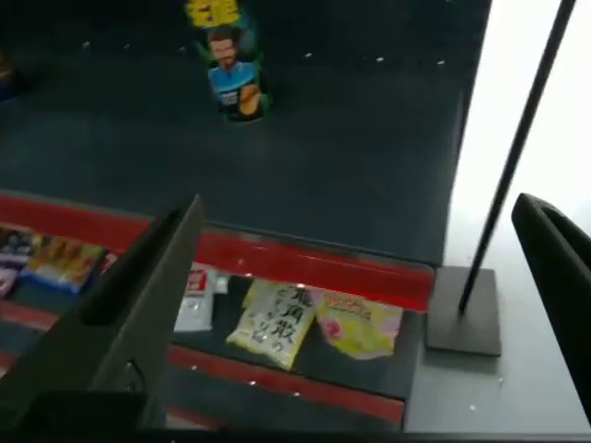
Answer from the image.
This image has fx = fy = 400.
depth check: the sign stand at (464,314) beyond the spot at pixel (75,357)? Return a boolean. true
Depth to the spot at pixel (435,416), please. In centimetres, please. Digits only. 109.5
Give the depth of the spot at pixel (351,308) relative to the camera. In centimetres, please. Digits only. 63.4
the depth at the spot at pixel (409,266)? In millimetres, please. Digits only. 341
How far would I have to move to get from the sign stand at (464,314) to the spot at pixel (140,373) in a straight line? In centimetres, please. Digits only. 127.5
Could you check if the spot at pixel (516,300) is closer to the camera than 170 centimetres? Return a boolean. true
